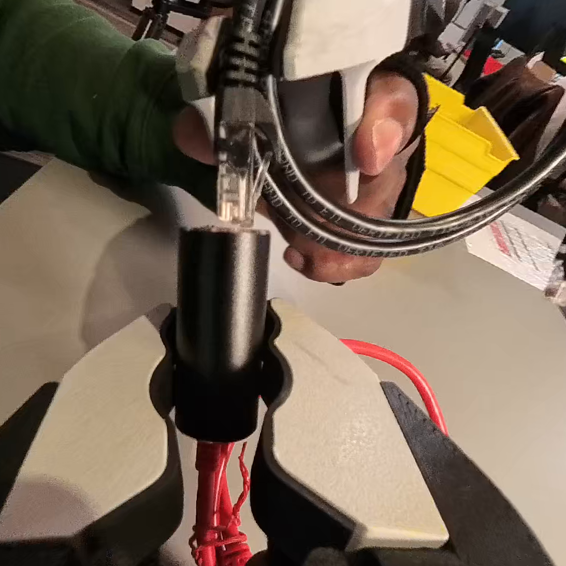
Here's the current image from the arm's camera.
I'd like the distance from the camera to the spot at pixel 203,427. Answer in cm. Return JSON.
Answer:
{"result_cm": 10.2}
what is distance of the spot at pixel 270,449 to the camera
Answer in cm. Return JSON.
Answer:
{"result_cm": 7.4}
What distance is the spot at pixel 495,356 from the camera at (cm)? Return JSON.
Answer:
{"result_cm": 41.1}
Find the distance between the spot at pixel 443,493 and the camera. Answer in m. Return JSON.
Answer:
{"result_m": 0.070}
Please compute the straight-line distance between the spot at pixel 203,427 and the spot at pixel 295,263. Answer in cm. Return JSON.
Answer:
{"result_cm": 13.1}
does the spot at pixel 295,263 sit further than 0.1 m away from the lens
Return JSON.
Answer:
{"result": true}
